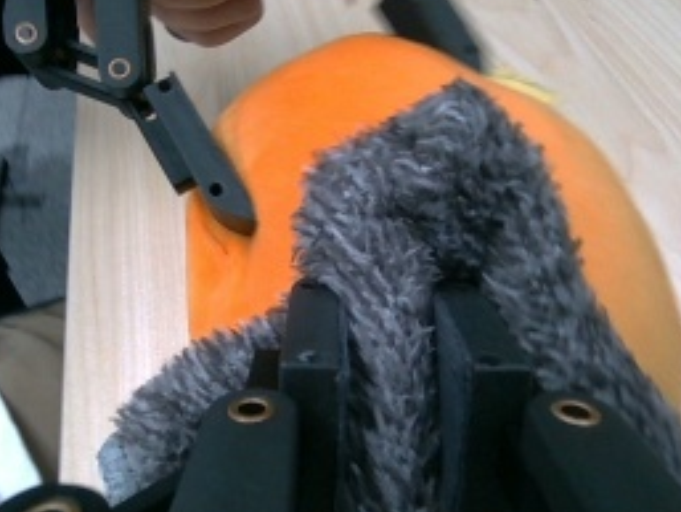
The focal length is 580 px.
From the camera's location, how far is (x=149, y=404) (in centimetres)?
8.5

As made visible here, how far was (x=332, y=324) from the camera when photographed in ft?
0.254

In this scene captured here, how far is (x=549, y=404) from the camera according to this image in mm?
67

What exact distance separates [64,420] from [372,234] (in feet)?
0.566

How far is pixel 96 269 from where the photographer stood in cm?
24.7

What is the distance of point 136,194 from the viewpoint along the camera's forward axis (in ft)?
0.896

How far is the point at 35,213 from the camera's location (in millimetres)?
1256

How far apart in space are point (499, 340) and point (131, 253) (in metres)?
0.210

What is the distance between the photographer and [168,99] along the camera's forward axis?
0.135 m

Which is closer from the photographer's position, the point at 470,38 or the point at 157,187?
the point at 470,38

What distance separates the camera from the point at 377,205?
0.271ft

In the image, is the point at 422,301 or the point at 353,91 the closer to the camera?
the point at 422,301

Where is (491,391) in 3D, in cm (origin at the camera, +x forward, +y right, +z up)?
(6.9, 1.8, -1.6)

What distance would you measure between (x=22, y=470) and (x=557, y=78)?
0.320 metres

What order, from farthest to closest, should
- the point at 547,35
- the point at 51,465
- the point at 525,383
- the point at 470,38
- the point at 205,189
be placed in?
the point at 547,35, the point at 51,465, the point at 470,38, the point at 205,189, the point at 525,383

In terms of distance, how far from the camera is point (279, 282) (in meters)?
0.105

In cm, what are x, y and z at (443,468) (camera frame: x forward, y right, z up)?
(7.7, 1.4, -2.9)

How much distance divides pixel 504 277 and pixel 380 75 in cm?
5.7

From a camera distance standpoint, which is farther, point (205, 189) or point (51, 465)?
point (51, 465)

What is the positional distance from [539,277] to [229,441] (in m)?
0.049

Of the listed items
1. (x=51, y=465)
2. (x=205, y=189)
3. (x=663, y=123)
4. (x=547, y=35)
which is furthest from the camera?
(x=547, y=35)

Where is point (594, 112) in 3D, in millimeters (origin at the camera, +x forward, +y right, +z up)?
(265, 115, 64)

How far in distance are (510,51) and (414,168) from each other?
249mm
